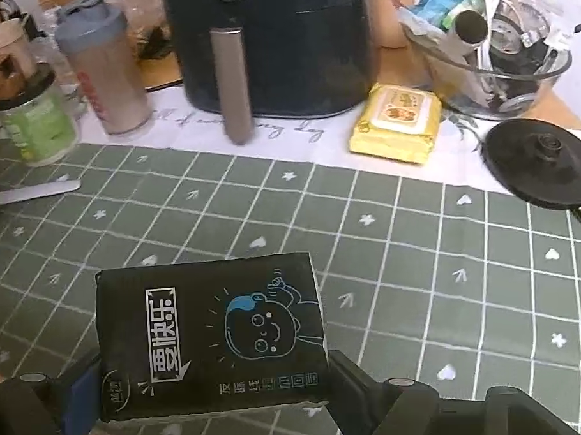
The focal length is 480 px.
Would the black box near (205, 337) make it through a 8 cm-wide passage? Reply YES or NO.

YES

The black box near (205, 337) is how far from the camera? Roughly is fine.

~12 cm

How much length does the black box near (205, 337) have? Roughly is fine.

~6 cm

